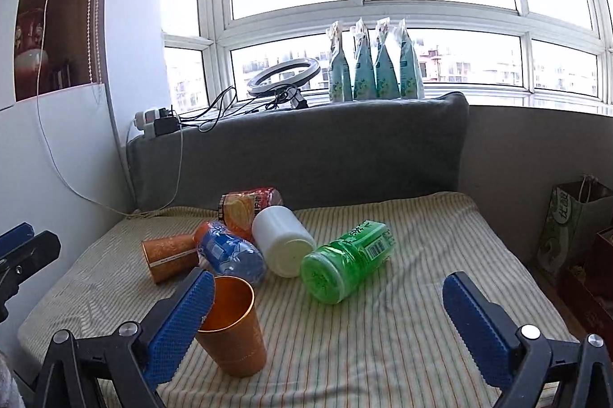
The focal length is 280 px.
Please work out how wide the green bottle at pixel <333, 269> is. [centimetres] Around 5.7 centimetres, I'd say.
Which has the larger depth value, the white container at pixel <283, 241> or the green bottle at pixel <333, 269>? Probably the white container.
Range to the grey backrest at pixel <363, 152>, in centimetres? Somewhere near 55.4 centimetres.
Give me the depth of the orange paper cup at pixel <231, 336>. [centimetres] Roughly 18.9 centimetres.
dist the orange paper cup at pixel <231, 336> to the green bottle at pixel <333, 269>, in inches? Estimated: 5.1 inches.
